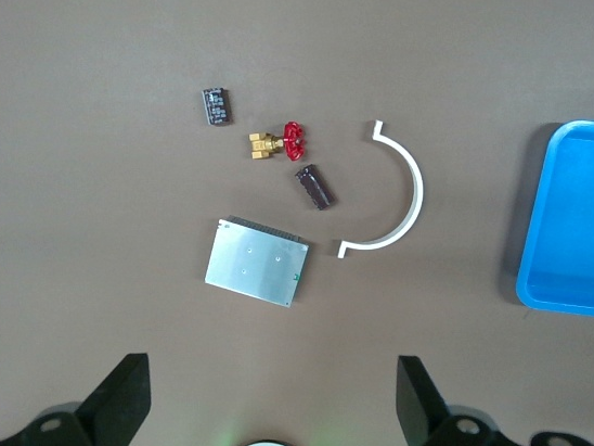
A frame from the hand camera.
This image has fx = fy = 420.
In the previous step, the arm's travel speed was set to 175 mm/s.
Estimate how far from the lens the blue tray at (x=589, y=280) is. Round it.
Roughly 24 inches.
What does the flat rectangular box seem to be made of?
Silvery metal
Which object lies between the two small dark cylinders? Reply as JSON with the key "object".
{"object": "valve with a red handwheel"}
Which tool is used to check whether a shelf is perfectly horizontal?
A spirit level
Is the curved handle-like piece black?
No, the curved piece is white.
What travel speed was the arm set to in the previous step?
175 mm/s
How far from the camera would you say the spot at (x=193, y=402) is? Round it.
Roughly 27 inches.
